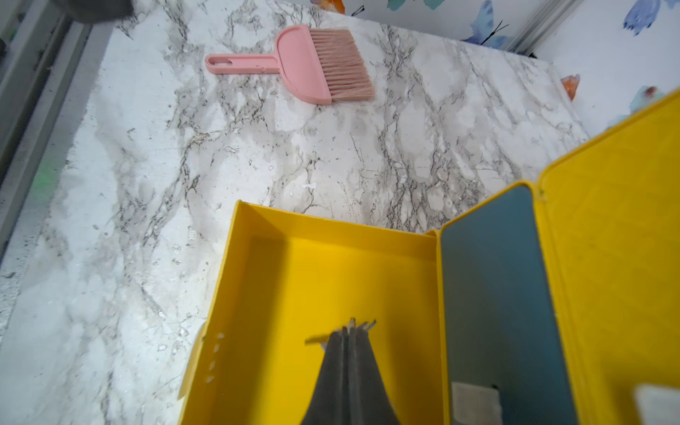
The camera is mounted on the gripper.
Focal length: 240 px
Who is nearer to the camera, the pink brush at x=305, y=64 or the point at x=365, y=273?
the point at x=365, y=273
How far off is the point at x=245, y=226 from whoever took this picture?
18.6 centimeters
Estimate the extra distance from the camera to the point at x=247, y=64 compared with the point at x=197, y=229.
7.1 centimeters
